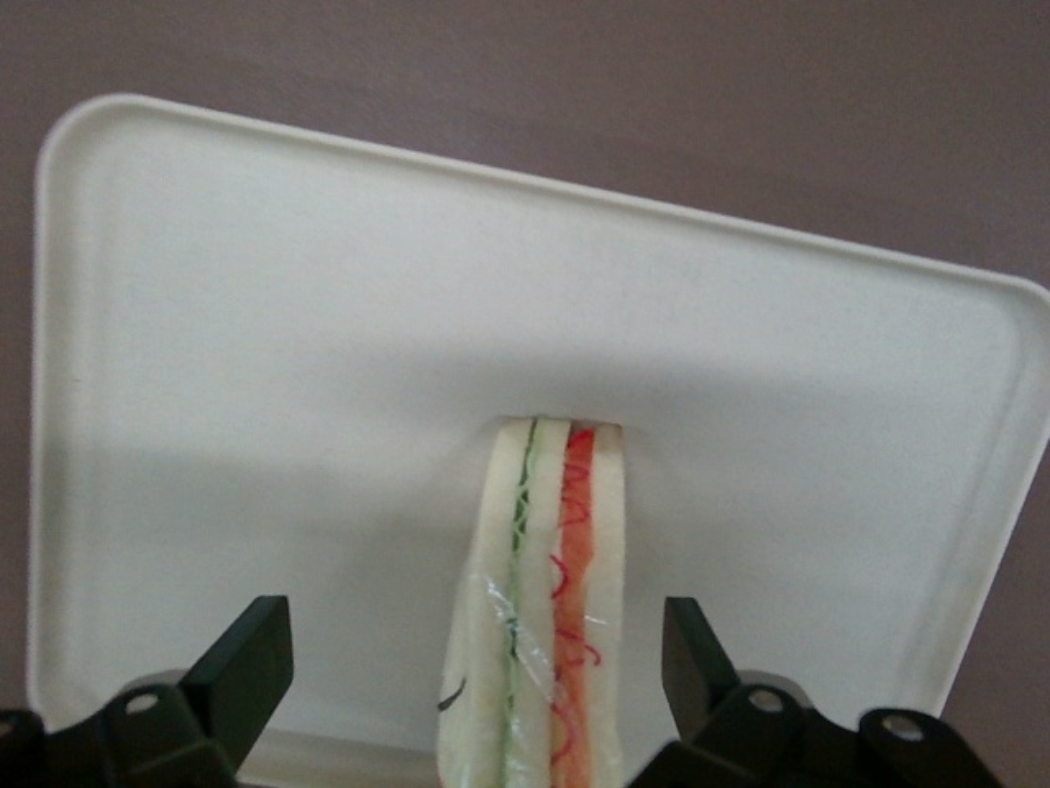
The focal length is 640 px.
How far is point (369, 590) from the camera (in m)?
0.26
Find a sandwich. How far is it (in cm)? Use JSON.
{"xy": [550, 609], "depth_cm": 19.1}
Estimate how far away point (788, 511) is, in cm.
25.3
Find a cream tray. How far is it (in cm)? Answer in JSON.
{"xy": [296, 361], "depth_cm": 23.7}
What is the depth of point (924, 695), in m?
0.27
